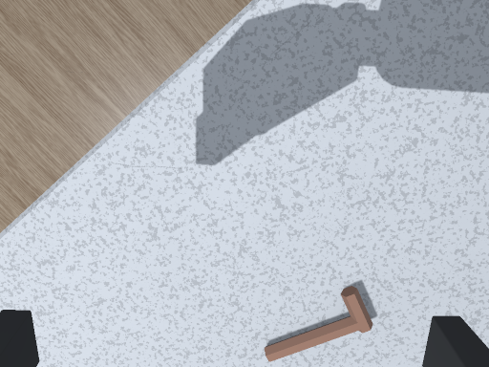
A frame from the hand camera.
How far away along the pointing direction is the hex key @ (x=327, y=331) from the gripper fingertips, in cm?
5.9 cm
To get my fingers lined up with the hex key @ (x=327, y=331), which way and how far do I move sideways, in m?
right by 0.039 m
